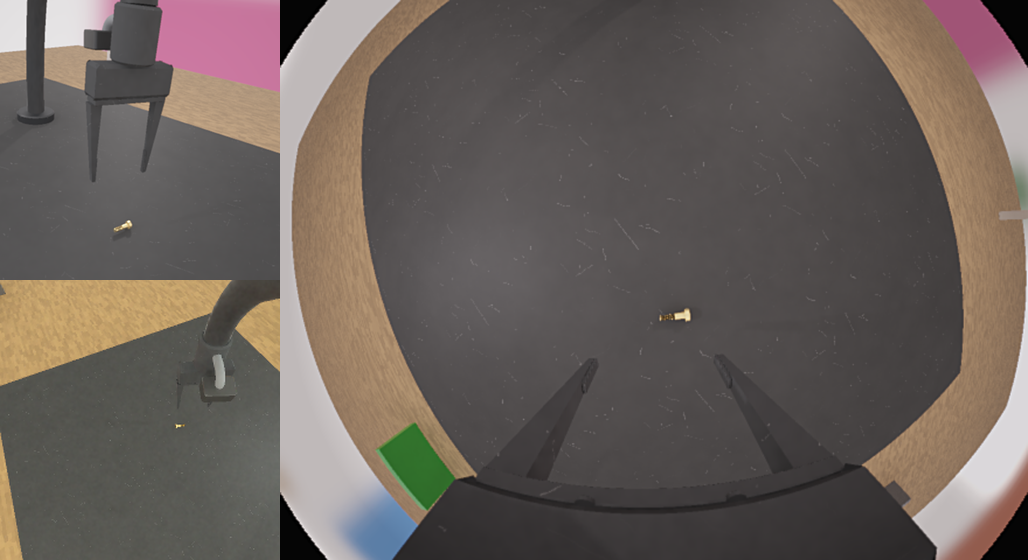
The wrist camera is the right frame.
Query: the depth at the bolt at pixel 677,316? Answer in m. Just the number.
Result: 0.242
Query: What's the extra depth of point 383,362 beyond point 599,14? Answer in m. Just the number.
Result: 0.921
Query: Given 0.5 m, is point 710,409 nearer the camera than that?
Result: yes
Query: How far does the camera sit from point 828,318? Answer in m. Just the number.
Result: 0.247
